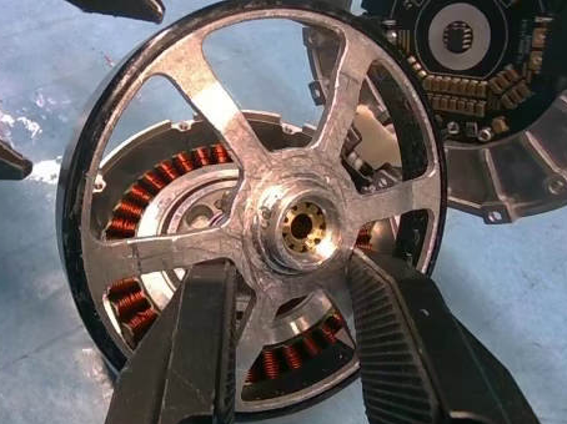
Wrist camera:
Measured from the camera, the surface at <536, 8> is 0.113 m away.
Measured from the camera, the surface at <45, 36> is 0.226 m away.
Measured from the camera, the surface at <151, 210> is 0.151 m away.
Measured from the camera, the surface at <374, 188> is 0.156 m away.
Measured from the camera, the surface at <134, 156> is 0.156 m away.
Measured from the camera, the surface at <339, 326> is 0.137 m away.
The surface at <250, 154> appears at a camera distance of 0.096 m.
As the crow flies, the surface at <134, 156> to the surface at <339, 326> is 0.083 m.
